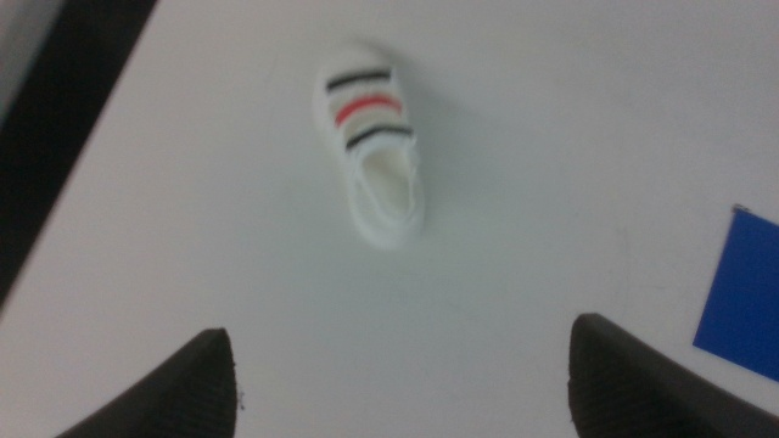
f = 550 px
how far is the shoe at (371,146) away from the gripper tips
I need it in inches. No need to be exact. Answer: 8
